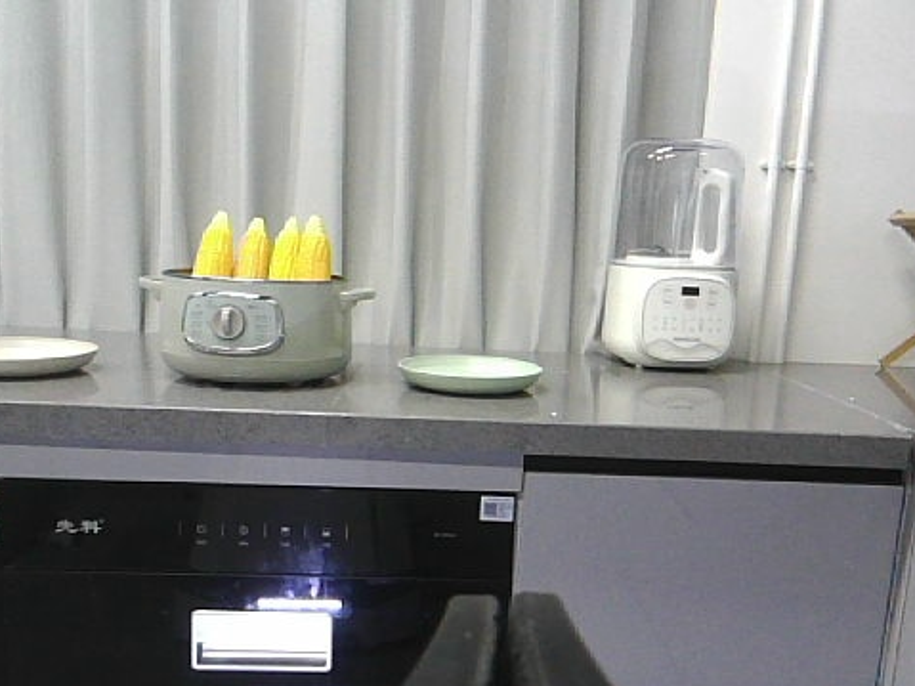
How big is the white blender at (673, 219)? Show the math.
Physical span ≈ 35.9 cm
Edges: (665, 365), (678, 140)
Span in the image = √((678 - 665)² + (365 - 140)²) = 225 px
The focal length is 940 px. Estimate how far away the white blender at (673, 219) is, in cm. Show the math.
Depth = focal length · physical span / span in the image = 940 · 35.9 / 225 = 150.0 cm
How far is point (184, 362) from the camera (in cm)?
116.7
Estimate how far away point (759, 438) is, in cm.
109.3
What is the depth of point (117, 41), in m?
1.56
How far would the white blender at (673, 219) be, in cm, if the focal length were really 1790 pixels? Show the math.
Depth = focal length · physical span / span in the image = 1790 · 35.9 / 225 = 285.6 cm
